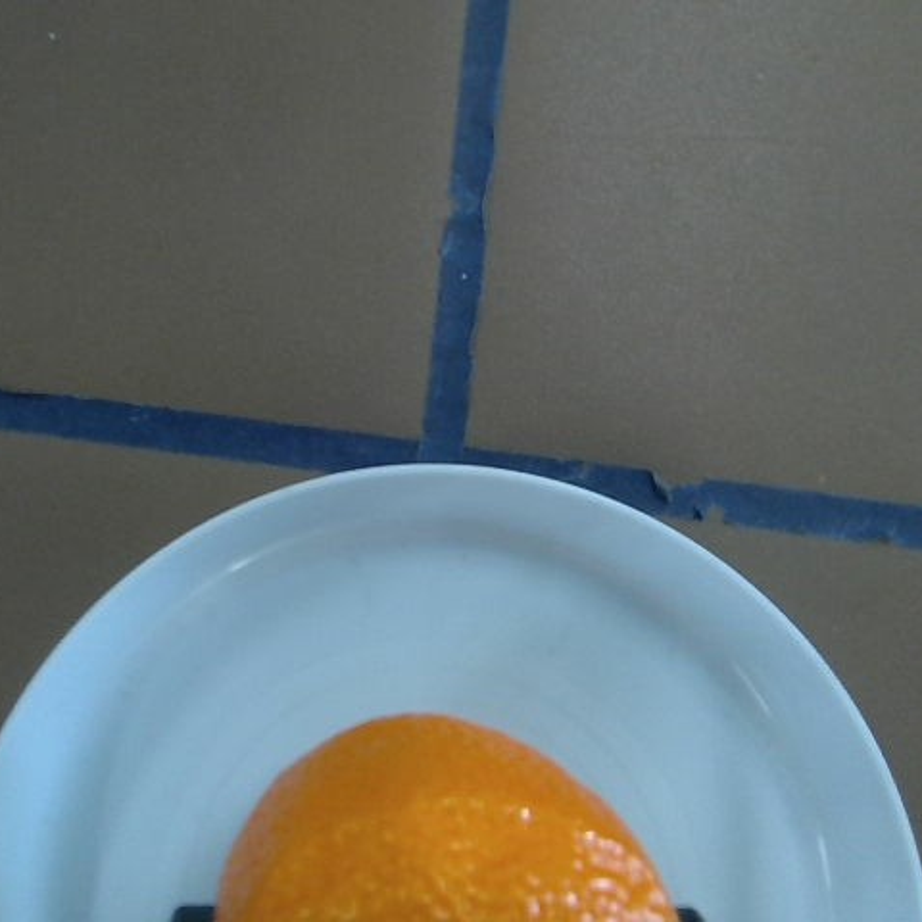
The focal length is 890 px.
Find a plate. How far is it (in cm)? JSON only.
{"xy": [515, 604], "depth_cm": 19.5}
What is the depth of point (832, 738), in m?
0.187
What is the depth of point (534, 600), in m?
0.195
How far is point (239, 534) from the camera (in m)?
0.190
